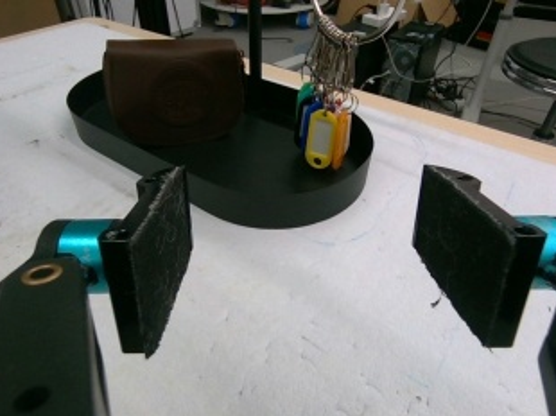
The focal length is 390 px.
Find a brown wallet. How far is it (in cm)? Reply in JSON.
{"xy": [173, 79], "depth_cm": 30.2}
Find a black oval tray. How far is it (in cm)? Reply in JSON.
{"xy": [255, 183], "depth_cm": 30.4}
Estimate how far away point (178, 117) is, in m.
0.33
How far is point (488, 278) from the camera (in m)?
0.08
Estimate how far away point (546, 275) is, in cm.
7.9
